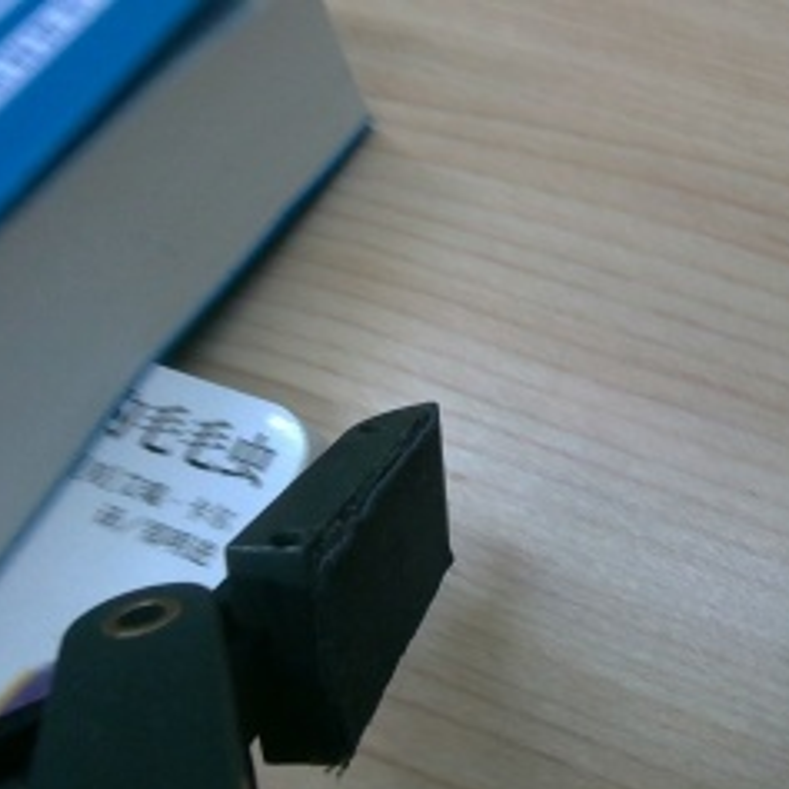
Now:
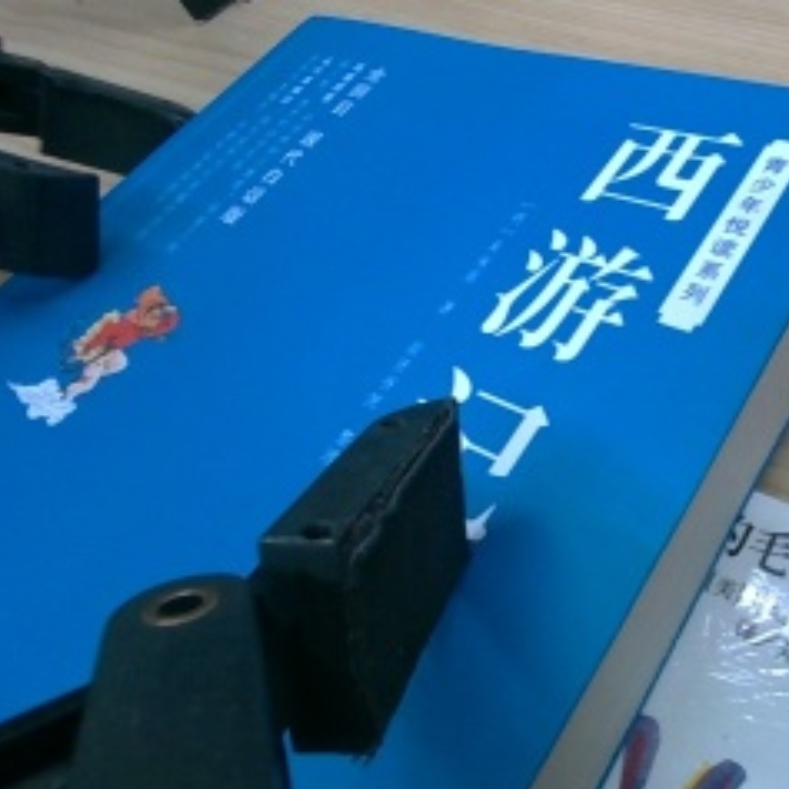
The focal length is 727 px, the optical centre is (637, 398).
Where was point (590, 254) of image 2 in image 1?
out of view
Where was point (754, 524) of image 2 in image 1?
[144, 399]
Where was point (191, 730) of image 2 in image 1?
on the gripper
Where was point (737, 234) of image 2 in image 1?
[53, 52]
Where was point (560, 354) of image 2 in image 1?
out of view
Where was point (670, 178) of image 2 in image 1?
out of view
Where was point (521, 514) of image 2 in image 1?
out of view
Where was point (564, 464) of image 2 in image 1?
out of view
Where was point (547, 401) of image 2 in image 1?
out of view
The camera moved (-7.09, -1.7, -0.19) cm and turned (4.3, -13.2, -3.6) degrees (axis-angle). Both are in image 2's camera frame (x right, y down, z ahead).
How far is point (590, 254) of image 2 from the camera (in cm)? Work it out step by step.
In image 1: out of view, so can't triangulate
Depth by eye ≈ 12.8 cm
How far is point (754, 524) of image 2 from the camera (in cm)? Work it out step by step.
In image 1: (144, 399)
Lens distortion: small
With the camera's turn undone = (144, 399) rotated by (-4.3, 13.2, 3.6) degrees = (357, 428)
Shift in x = 357 − 754 = -397 px
Pixels from centre = 357 − 637 = -280 px
Depth = (focal length × move right − pixels from centre × move ahead) ÷ shift = (727 × (-7.09) − (-280) × (-0.19)) ÷ (-397) = (-5154.43 − 53.2) ÷ (-397) = -5207.63 ÷ (-397) = 13.1 cm
